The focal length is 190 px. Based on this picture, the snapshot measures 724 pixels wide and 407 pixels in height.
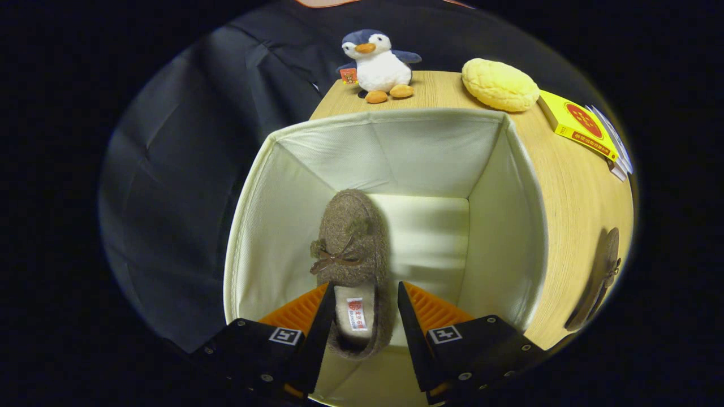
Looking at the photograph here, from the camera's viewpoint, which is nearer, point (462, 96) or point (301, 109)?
point (462, 96)

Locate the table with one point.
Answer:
[577,198]

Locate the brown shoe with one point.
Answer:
[353, 254]

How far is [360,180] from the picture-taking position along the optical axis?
0.21 meters

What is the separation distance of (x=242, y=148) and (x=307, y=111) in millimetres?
345

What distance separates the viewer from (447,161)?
154 mm

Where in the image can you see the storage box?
[497,186]

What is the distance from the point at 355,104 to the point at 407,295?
0.45m

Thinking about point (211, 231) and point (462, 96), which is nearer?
point (462, 96)

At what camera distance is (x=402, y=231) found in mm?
226

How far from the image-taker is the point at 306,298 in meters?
0.11

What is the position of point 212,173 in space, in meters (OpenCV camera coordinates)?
(-0.503, -0.141, 0.436)

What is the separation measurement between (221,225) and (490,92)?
80.0 cm

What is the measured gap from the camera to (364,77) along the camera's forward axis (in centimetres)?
29.5

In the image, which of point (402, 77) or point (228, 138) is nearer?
point (402, 77)

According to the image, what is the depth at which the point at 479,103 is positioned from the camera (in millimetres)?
274

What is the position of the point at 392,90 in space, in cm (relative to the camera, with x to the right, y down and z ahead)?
(5.3, -29.7, 31.7)

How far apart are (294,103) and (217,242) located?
27.04 inches

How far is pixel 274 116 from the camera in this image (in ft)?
1.95

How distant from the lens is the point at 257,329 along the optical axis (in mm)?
60
